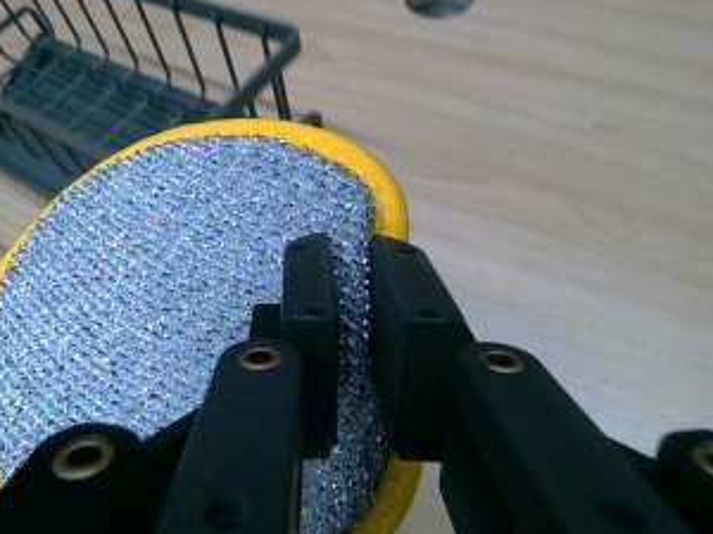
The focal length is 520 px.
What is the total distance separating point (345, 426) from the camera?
0.089 metres

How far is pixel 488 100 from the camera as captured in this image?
1.068ft

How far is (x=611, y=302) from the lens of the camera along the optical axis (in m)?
0.252

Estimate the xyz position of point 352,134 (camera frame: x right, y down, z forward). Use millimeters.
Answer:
(-3, -82, 319)

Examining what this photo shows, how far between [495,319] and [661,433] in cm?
7.8

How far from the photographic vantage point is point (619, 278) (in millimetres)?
258

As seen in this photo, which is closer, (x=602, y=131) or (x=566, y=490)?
(x=566, y=490)

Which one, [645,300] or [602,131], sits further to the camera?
[602,131]

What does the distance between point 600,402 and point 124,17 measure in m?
0.427

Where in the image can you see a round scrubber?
[162, 297]

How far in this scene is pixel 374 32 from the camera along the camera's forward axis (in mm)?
367

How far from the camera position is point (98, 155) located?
0.687ft

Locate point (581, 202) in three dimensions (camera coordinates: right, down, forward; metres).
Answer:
(0.117, -0.034, 0.283)

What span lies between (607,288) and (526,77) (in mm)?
152

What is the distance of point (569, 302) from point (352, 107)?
0.573 feet

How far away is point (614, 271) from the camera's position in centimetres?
26.0

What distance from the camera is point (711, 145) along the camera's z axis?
29.7 centimetres

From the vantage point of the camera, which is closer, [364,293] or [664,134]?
[364,293]
